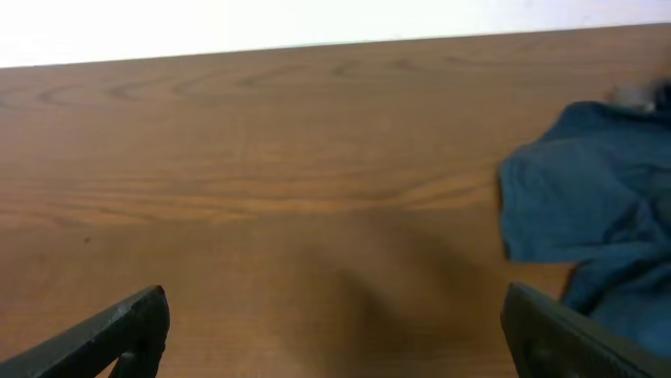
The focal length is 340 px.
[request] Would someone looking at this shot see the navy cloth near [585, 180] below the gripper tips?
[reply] No.
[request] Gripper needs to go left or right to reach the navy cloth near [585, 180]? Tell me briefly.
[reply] It's right for the navy cloth.
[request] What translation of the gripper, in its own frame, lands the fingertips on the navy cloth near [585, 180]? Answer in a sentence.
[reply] The gripper should go 8.6 in right, 1.7 in down and 7.8 in forward.
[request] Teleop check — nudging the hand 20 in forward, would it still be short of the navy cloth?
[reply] No.
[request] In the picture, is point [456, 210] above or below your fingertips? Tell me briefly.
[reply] In the picture, point [456, 210] is above the fingertips.
